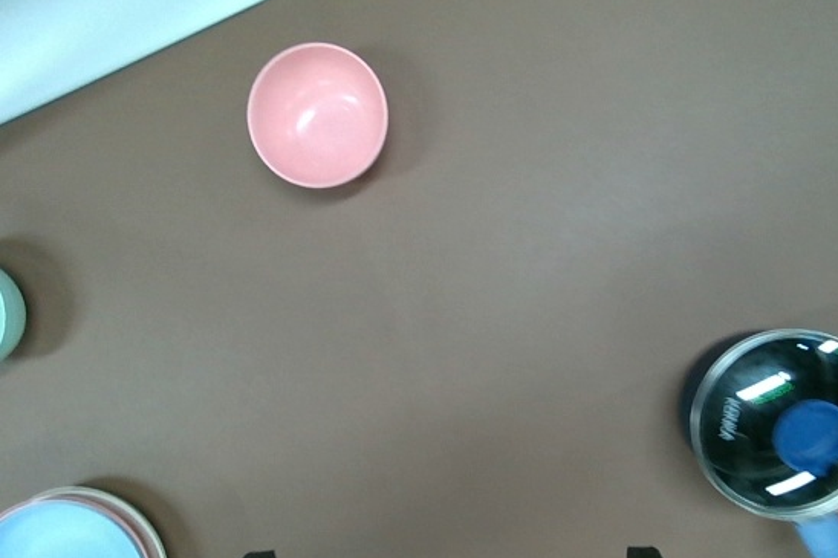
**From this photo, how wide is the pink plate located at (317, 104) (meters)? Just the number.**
0.137

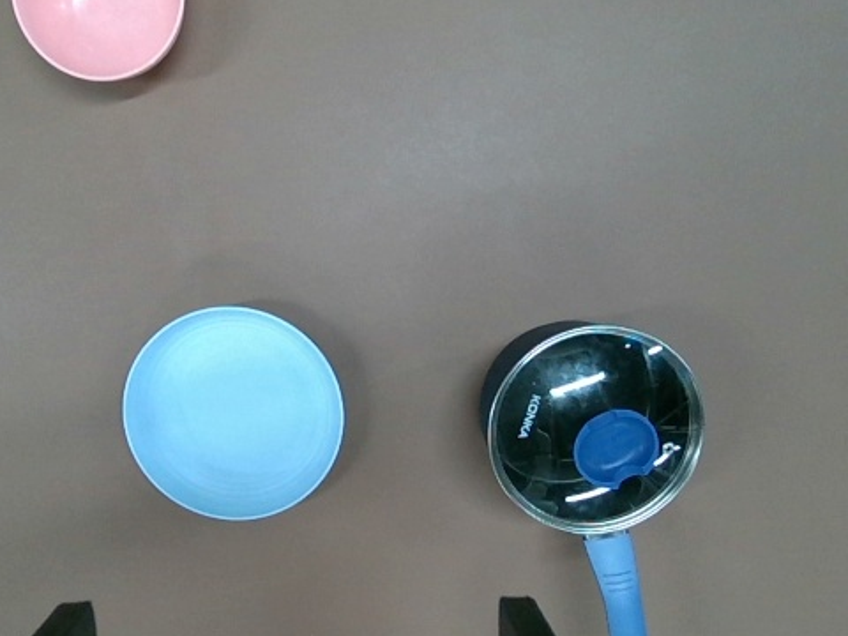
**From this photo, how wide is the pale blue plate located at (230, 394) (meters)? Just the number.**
0.197

